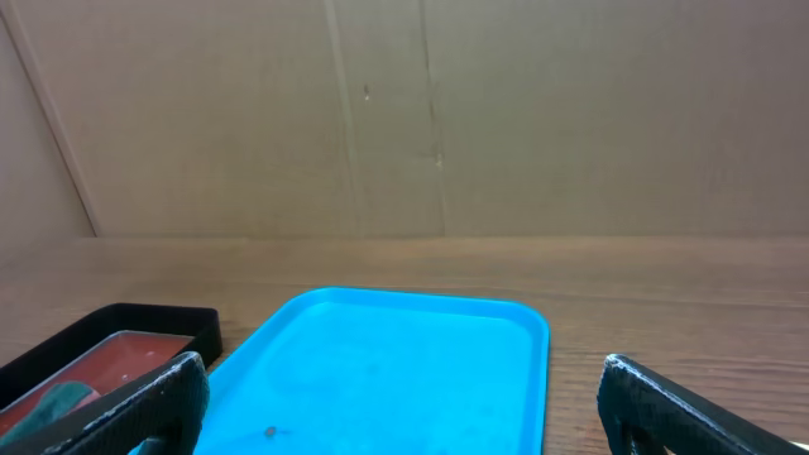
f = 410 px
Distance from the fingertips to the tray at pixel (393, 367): 30cm.
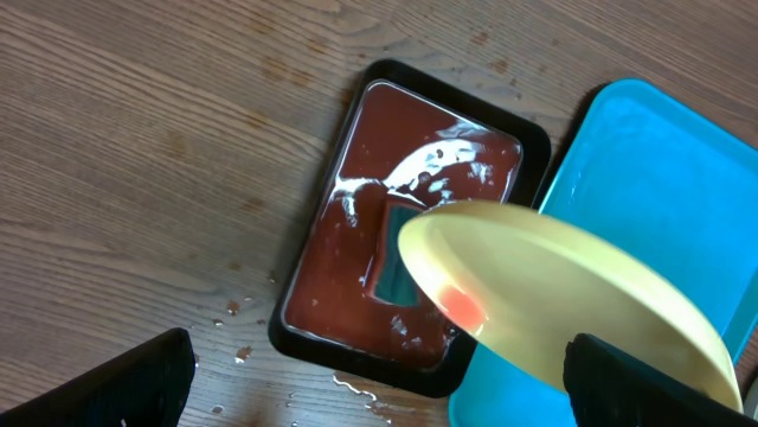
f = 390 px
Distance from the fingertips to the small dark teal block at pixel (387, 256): 26cm.
